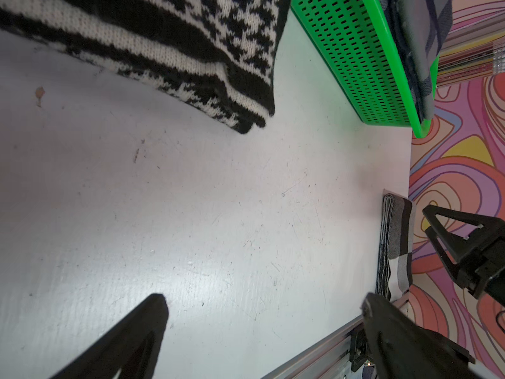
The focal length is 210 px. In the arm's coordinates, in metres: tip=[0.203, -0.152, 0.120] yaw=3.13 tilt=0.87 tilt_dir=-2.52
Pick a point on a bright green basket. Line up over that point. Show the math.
Bright green basket: pixel (346, 27)
Spot straight below the gripper: (172, 252)
Offset right in the image ≈ 0.177 m
Offset up in the image ≈ 0.226 m
Image right, in the arm's axes = (cos(yaw), sin(yaw)) = (cos(3.13), sin(3.13)) = (-1.000, 0.012)
Image up, in the arm's axes = (-sin(yaw), cos(yaw)) = (-0.012, -1.000)
Move = offset right × image right + offset up × image up = 0.177 × (-1.000, 0.012) + 0.226 × (-0.012, -1.000) = (-0.180, -0.224) m
Target = tip + move = (0.203, -0.152) + (-0.180, -0.224) = (0.023, -0.376) m
Length of the move = √((-0.180)² + (-0.224)²) = 0.287 m
Lined up before moving (within 0.02 m)? 0.287 ≥ 0.02, so no
